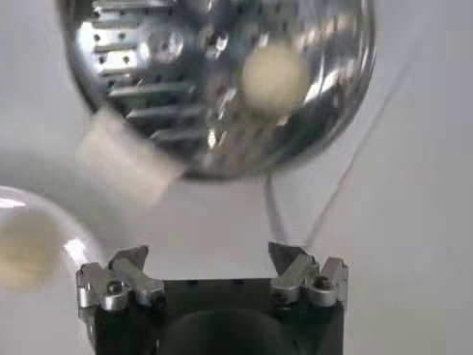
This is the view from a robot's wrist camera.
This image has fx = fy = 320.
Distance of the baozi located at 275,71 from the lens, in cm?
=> 31.4 cm
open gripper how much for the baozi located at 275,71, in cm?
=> 6.8 cm
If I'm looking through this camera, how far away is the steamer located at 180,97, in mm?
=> 324 mm
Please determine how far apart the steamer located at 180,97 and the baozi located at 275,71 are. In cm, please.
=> 9.7 cm
